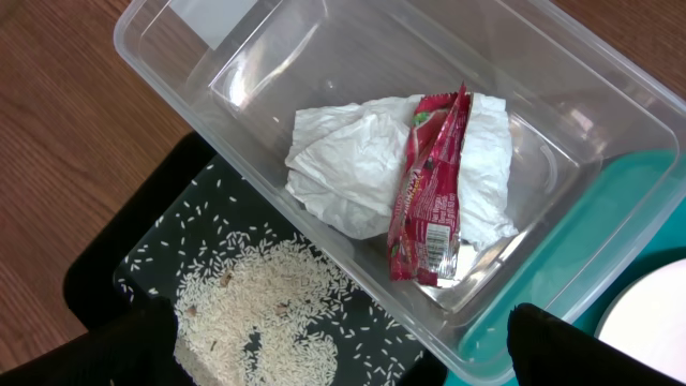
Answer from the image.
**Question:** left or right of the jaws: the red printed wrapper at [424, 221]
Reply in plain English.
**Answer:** That's right.

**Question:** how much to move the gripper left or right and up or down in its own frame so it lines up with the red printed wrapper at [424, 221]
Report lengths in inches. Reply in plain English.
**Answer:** It's 2.2 inches to the right and 2.0 inches down.

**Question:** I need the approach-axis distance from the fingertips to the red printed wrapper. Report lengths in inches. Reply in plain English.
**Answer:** Around 5.4 inches to go.

